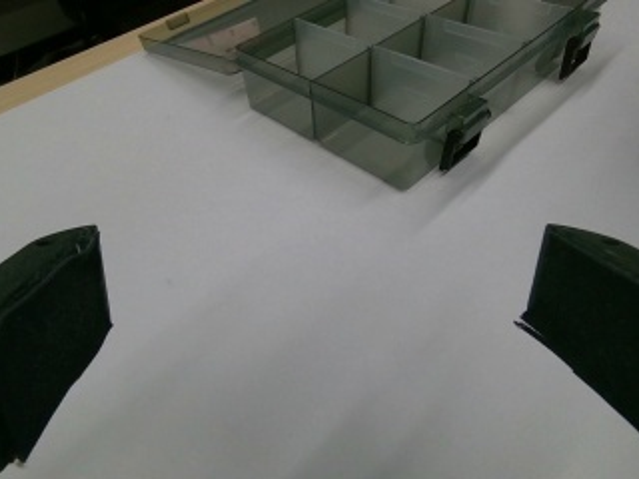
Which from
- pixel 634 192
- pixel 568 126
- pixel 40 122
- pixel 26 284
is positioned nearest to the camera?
pixel 26 284

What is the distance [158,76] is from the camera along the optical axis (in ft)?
1.052

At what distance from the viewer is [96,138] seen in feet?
0.892

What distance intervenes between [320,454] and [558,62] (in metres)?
0.273

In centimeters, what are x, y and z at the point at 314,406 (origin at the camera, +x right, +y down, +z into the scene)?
(-0.2, 5.9, 15.4)

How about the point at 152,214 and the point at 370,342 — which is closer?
the point at 370,342

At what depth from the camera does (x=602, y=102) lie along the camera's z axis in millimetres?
266

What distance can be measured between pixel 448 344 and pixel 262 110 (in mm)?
183

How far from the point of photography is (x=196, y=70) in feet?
1.059

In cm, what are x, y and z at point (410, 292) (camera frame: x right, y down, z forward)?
(3.7, 2.2, 18.4)

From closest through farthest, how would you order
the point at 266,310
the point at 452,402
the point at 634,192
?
the point at 452,402
the point at 266,310
the point at 634,192

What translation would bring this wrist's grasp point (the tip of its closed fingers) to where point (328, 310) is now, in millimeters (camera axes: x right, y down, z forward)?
(2, 22, 66)

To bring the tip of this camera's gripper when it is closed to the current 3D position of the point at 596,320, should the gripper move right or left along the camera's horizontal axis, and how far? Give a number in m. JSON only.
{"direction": "right", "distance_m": 0.047}

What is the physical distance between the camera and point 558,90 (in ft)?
0.905

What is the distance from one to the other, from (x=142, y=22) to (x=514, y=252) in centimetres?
110.9

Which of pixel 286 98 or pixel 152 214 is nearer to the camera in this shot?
pixel 152 214

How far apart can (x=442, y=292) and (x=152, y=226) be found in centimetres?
14.3

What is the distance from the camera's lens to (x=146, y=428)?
0.151m

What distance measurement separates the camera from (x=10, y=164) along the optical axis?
0.850ft

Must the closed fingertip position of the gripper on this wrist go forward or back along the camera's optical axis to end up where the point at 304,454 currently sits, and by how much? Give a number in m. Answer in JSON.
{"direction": "forward", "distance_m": 0.030}

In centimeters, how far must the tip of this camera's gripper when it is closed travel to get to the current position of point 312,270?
8.0

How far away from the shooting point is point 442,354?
0.543 ft

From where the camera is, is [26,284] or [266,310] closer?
[26,284]

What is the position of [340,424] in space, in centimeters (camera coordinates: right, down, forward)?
(0.7, 6.4, 15.0)

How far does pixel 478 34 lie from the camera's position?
0.816ft

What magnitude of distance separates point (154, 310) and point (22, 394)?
0.417 feet

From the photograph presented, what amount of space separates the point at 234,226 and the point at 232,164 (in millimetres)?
49
